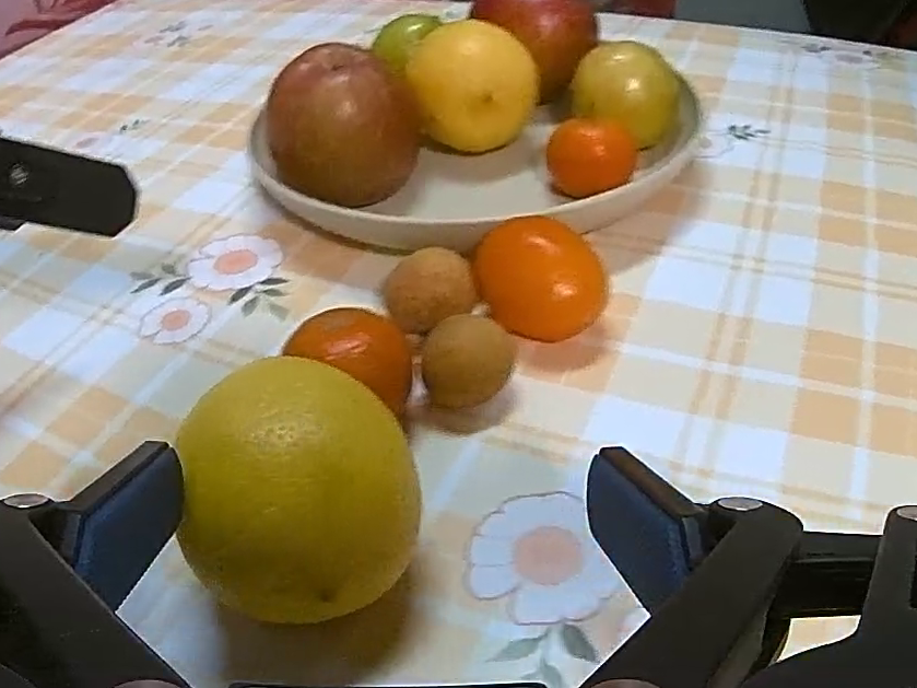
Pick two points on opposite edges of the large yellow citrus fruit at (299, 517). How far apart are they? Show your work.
Actual size ≈ 5.2 cm
Edges: (292, 357), (304, 622)
Apparent size = √((304 - 292)² + (622 - 357)²) = 265 px
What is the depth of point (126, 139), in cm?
43.3
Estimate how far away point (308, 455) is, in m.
0.144
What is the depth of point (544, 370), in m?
0.241
